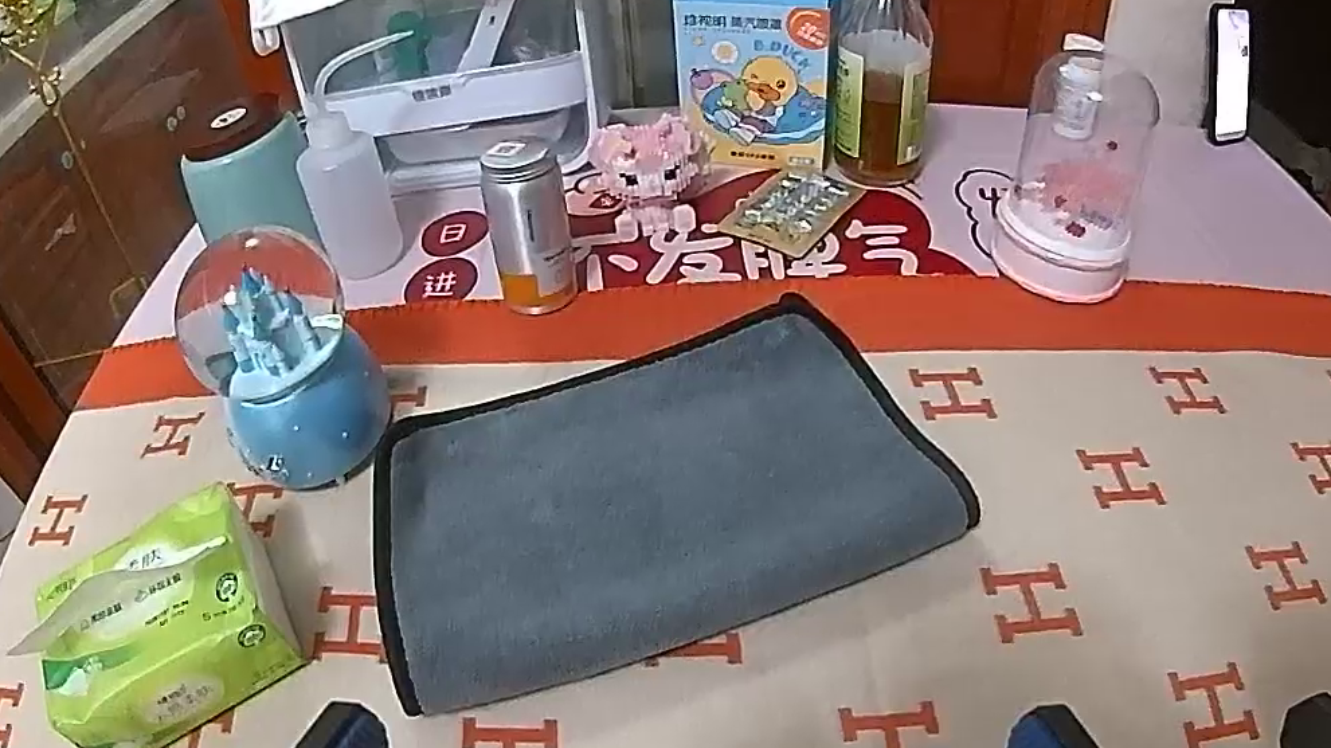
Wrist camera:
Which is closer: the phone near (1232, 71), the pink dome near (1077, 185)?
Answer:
The pink dome is closer.
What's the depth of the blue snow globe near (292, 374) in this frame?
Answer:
40.9 centimetres, roughly.
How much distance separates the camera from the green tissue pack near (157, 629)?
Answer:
Maybe 32.8 centimetres.
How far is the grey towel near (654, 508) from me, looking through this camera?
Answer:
Around 42.1 centimetres.
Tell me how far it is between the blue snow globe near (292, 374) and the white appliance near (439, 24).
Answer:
It comes to 33.0 centimetres.
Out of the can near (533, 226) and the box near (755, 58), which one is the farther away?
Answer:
I'd go with the box.
